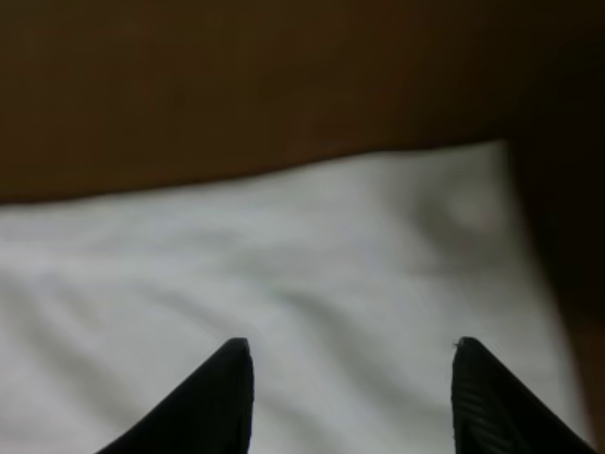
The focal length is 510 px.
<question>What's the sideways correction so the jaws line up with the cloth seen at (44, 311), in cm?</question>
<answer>12.1 to the left</answer>
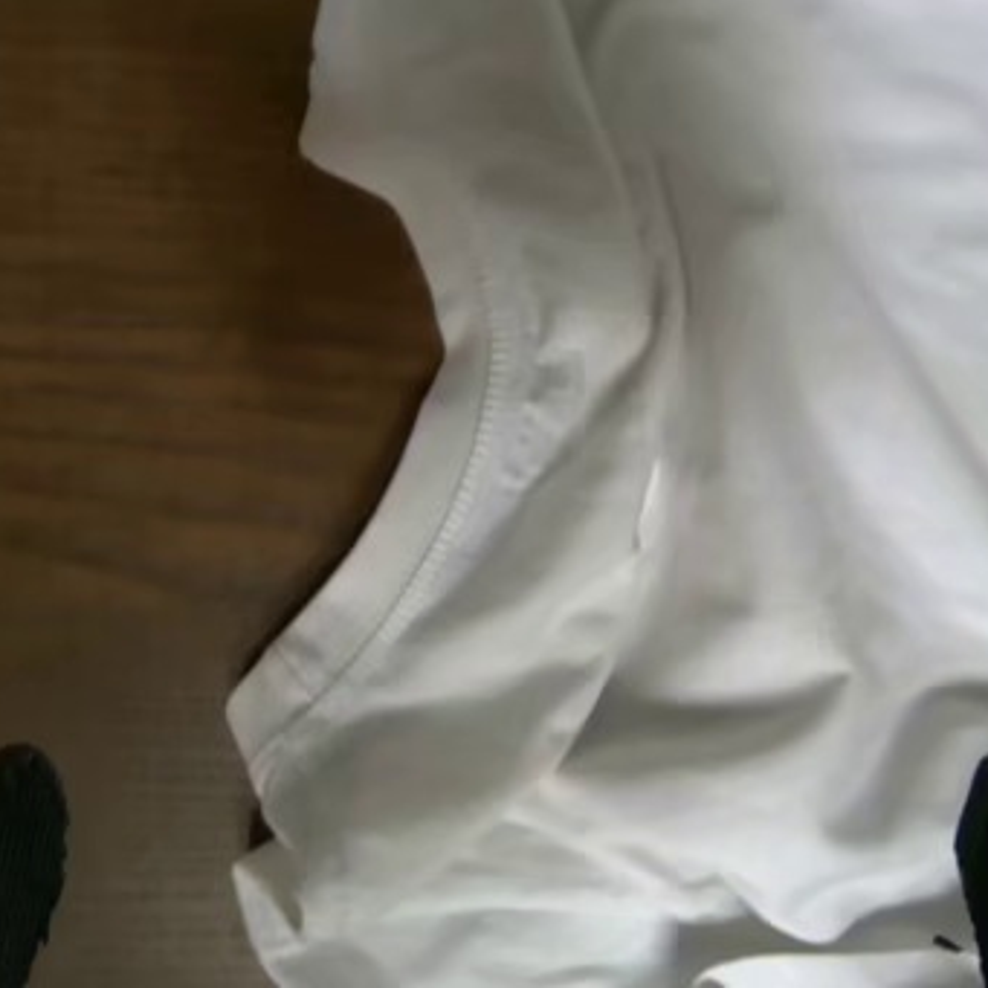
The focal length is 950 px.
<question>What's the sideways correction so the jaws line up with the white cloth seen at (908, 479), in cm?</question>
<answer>11.0 to the right</answer>
